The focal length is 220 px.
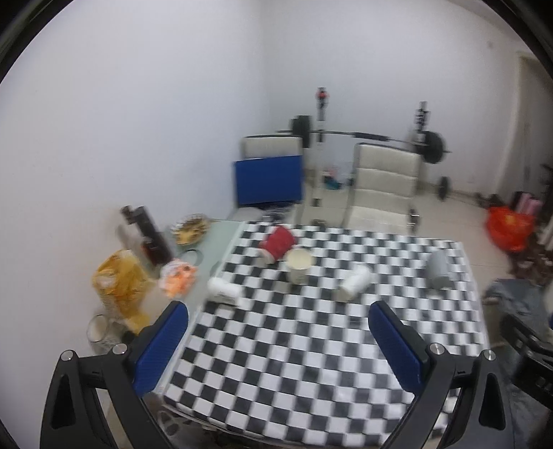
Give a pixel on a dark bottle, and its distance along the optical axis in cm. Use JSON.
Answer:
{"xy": [146, 234], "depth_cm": 57.8}

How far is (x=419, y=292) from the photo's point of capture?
1.808 feet

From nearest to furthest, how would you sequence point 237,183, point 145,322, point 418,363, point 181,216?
point 418,363 < point 145,322 < point 181,216 < point 237,183

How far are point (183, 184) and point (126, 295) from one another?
1.985 feet

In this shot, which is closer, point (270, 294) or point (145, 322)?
point (145, 322)

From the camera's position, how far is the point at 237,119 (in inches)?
52.17

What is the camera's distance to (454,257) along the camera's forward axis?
622 mm

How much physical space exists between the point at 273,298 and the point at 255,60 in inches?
69.07

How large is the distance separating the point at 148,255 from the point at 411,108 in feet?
8.28

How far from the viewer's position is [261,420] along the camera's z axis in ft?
1.12

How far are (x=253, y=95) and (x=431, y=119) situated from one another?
1868 mm

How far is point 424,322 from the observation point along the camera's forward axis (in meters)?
0.47

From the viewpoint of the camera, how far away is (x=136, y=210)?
0.55 metres

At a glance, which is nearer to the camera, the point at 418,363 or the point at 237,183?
the point at 418,363

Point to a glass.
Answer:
(98, 333)

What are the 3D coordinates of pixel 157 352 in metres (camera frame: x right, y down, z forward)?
(-0.055, 0.057, 0.076)

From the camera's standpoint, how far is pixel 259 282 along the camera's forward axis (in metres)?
0.64

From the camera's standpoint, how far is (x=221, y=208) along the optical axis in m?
1.28

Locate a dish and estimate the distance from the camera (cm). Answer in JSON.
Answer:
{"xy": [191, 229], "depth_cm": 84.3}

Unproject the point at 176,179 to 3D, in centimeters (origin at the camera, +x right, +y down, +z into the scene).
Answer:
(-42.0, -19.6, 84.6)
